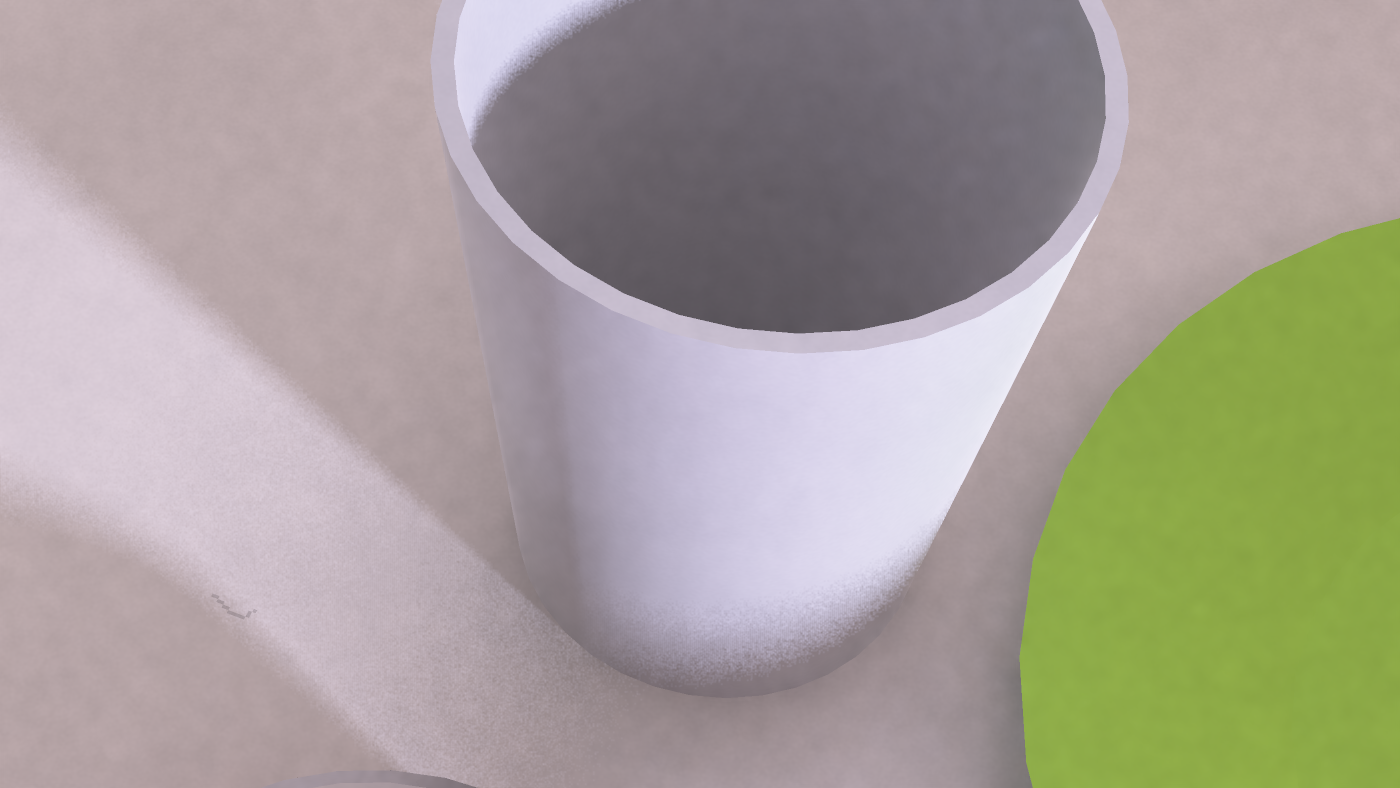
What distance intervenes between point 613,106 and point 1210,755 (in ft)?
0.429

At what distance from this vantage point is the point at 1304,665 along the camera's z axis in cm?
48.9

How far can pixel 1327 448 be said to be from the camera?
1.659 feet

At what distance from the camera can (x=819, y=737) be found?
1.576ft

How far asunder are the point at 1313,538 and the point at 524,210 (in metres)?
0.137

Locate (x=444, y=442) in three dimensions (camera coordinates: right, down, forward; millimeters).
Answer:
(-41, 8, 506)

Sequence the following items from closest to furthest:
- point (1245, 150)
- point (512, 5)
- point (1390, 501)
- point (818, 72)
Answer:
1. point (512, 5)
2. point (818, 72)
3. point (1390, 501)
4. point (1245, 150)

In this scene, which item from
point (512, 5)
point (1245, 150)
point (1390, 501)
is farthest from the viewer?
point (1245, 150)

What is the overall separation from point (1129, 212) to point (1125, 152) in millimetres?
13

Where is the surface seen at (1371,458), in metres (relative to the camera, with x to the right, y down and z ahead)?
(0.107, 0.010, 0.508)

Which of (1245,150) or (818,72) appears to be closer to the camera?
(818,72)

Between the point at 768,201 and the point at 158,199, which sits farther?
the point at 158,199

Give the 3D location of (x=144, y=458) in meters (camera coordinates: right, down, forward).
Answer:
(-0.087, 0.010, 0.500)

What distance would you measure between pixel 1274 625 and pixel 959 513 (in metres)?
0.052

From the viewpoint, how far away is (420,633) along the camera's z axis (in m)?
0.486

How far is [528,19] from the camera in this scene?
437 millimetres

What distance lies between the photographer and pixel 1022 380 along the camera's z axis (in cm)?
52.1

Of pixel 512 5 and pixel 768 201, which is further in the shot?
pixel 768 201

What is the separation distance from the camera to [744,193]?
486 millimetres

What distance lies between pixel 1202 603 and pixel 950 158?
0.081 m

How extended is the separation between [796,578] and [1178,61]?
16.1 cm

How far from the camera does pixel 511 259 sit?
1.302 ft

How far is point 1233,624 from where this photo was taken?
0.487m
